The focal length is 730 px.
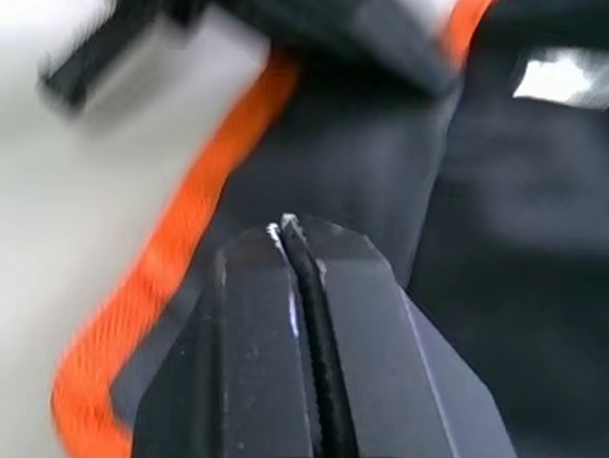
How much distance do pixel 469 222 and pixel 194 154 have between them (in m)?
0.067

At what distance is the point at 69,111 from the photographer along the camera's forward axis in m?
0.193

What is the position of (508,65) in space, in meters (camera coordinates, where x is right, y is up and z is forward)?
(0.050, 0.041, 0.185)

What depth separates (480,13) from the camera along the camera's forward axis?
0.635ft

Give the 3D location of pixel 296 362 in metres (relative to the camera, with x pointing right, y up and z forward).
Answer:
(-0.001, -0.012, 0.064)

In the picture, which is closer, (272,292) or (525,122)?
(272,292)

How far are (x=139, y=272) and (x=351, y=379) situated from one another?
0.090 metres

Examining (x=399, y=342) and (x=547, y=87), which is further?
(x=547, y=87)

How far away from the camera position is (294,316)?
2.73 inches

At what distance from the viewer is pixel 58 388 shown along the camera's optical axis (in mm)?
130

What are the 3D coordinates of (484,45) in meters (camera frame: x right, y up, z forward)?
(0.046, 0.048, 0.190)

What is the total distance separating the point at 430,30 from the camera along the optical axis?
180 millimetres

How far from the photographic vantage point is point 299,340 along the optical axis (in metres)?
0.066

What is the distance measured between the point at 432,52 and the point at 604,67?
0.133 feet

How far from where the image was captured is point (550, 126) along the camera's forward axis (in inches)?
6.64

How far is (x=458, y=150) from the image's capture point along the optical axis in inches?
6.58

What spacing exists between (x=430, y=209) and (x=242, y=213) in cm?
4.0

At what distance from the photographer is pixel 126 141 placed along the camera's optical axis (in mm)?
182

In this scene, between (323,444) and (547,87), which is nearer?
(323,444)
